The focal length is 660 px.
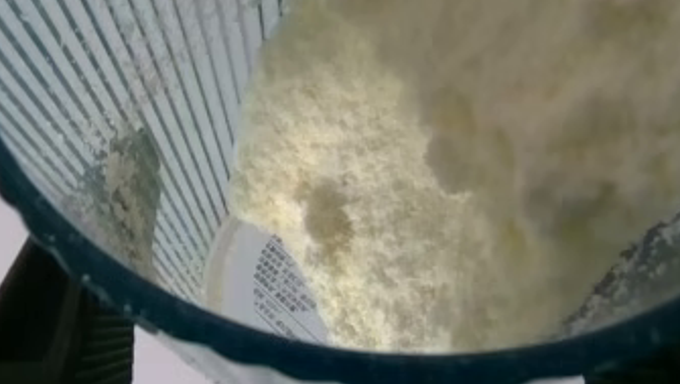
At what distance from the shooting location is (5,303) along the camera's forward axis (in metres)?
0.081

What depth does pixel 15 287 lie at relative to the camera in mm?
83

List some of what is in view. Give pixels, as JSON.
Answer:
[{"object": "powder", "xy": [526, 92]}]

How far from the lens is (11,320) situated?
3.16 inches

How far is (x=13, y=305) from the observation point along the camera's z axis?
0.267ft
